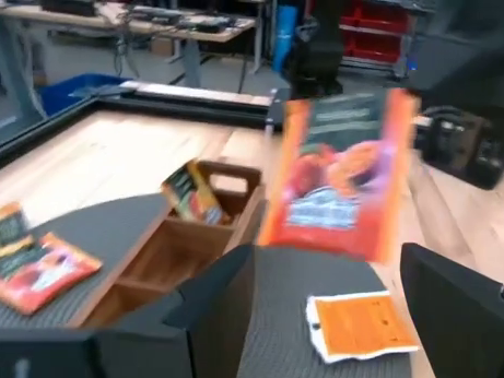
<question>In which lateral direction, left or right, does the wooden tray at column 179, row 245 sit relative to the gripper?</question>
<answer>left</answer>
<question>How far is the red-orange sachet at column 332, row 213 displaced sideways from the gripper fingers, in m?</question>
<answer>right: 0.004</answer>
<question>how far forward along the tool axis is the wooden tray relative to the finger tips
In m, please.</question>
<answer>0.188</answer>
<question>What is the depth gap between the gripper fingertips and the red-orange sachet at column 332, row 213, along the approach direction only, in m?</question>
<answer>0.036</answer>
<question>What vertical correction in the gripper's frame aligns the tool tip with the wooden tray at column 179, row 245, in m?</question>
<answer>down: 0.091</answer>
